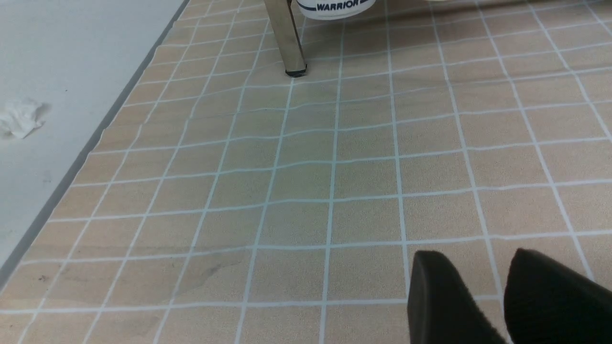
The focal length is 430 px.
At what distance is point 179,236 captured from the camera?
31.3 centimetres

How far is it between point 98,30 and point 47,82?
0.514ft

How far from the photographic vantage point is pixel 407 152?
1.047 feet

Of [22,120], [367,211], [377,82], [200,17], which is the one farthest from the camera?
[200,17]

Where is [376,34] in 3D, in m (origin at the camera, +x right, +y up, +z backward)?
(0.075, 0.157, -0.475)

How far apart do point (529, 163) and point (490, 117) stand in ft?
0.186

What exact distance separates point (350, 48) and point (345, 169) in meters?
0.193

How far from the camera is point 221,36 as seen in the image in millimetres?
573

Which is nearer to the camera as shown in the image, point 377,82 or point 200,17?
point 377,82

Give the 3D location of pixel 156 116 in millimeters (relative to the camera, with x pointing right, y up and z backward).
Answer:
(-158, 64, -451)

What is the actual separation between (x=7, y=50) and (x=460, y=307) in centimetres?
84.2

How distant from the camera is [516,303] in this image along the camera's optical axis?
0.113 meters

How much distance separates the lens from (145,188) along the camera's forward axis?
362 mm

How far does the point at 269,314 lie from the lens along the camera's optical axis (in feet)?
0.810

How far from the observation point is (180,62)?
1.769ft

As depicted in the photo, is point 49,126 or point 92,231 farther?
point 49,126

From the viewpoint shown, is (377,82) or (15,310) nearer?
(15,310)

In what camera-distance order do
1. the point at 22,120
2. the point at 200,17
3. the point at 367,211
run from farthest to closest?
the point at 200,17 > the point at 22,120 > the point at 367,211

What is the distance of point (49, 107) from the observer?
51.5cm

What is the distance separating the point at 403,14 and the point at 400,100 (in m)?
0.175

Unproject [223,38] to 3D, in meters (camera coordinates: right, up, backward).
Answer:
(-0.111, 0.182, -0.567)

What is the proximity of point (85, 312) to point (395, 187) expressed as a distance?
219mm

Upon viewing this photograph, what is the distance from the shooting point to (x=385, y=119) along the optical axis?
1.171 feet
